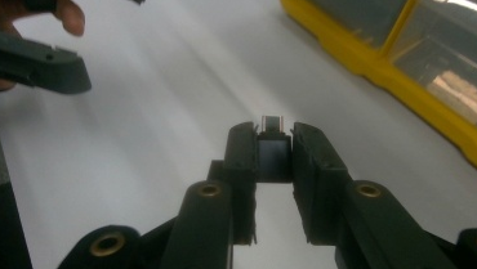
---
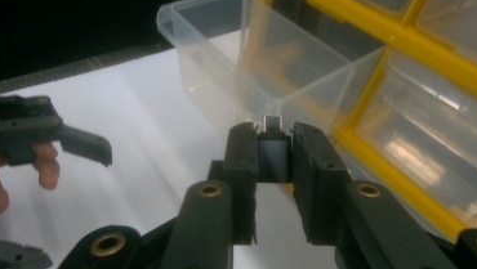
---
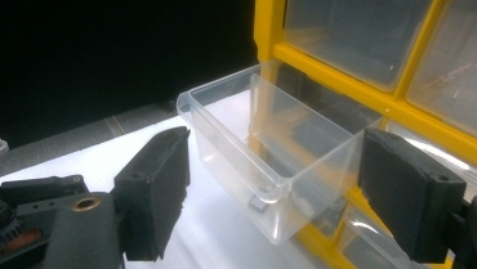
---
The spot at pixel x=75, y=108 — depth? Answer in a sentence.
The spot at pixel x=75, y=108 sits 126.6cm from the camera.
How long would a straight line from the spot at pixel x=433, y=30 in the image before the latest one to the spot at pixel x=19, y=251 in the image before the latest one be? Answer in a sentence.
Going straight from the spot at pixel x=433, y=30 in the image before the latest one to the spot at pixel x=19, y=251 in the image before the latest one covers 25.9cm.
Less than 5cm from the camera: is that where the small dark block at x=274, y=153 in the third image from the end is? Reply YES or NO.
NO
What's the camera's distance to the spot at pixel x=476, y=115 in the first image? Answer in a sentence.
The camera's distance to the spot at pixel x=476, y=115 in the first image comes out to 20.9cm.
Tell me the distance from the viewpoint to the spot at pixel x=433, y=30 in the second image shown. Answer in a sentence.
The camera is separated from the spot at pixel x=433, y=30 in the second image shown by 15.5cm.
